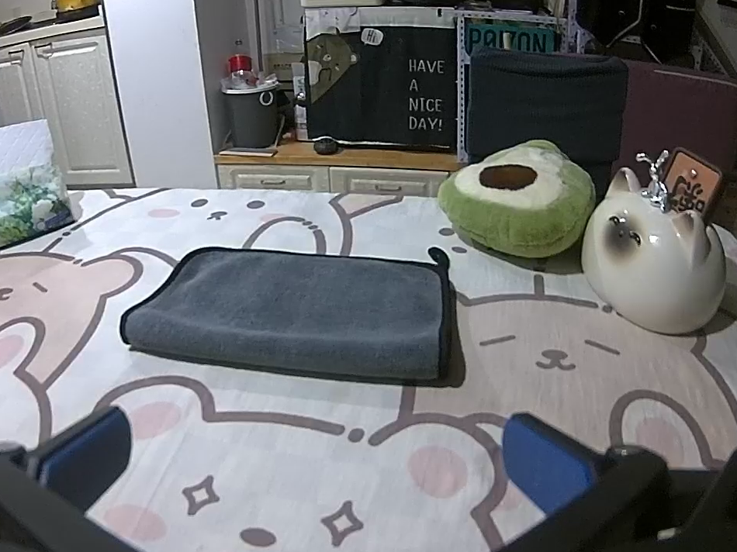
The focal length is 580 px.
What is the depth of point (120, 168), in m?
2.591
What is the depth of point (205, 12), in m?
2.164
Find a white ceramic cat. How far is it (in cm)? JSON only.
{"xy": [657, 264], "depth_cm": 46.6}
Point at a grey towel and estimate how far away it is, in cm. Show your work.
Pixel: (342, 317)
Edges: (125, 313), (449, 316)
Span in the image = sqrt((449 - 125)^2 + (316 - 313)^2) = 324 px
Real span: about 29.9 cm
Distance = focal length * real span / span in the image = 580 * 29.9 / 324 = 53.5 cm
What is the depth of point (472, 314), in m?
0.542
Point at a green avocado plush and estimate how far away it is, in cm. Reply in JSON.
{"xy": [523, 201], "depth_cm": 57.1}
